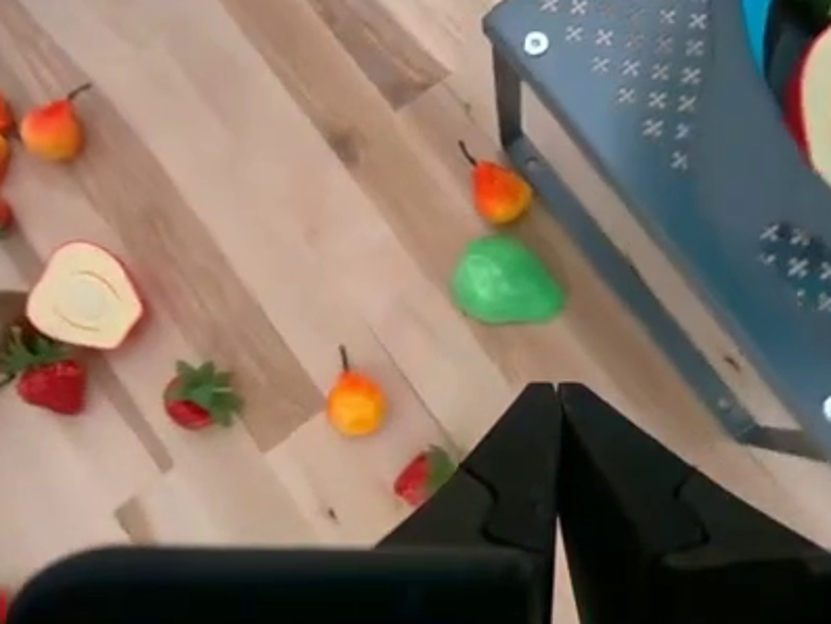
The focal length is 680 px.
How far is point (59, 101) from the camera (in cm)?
40.3
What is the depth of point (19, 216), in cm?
41.0
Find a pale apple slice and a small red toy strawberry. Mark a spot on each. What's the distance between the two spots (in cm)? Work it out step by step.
Pale apple slice: pixel (84, 304), depth ≈ 37.1 cm
Small red toy strawberry: pixel (201, 398), depth ≈ 35.6 cm
Gap in the image plane ≈ 8.6 cm
Depth gap = 37.1 − 35.6 = 1.5 cm
Distance = √(gap in the image plane² + depth gap²) = √(8.6² + 1.5²) = 8.7 cm
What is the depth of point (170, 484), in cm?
38.0
